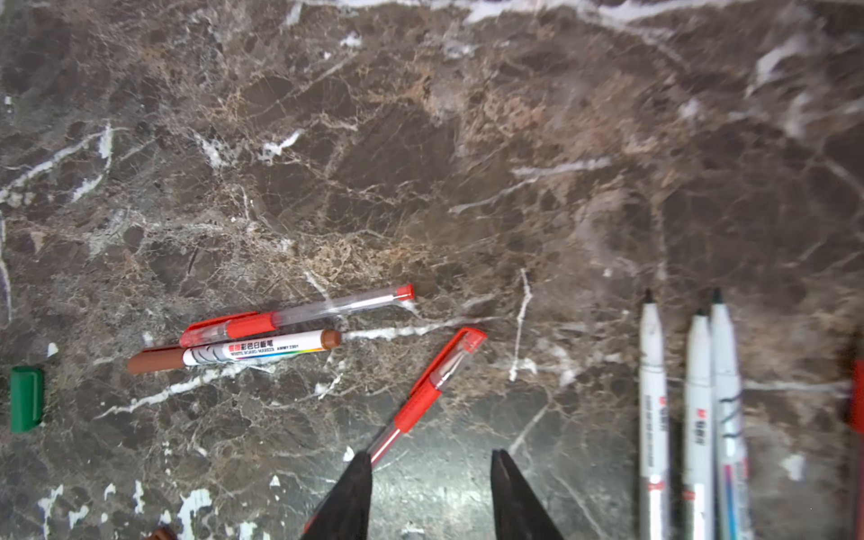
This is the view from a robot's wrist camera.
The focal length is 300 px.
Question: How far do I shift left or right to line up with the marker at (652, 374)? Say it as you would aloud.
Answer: ten centimetres to the right

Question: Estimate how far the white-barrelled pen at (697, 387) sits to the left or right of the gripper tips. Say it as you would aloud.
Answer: twelve centimetres to the right

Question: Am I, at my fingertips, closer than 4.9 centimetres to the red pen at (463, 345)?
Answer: no

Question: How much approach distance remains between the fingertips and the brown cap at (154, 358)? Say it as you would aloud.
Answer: nine centimetres

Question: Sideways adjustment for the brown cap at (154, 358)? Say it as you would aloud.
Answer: seventeen centimetres to the left

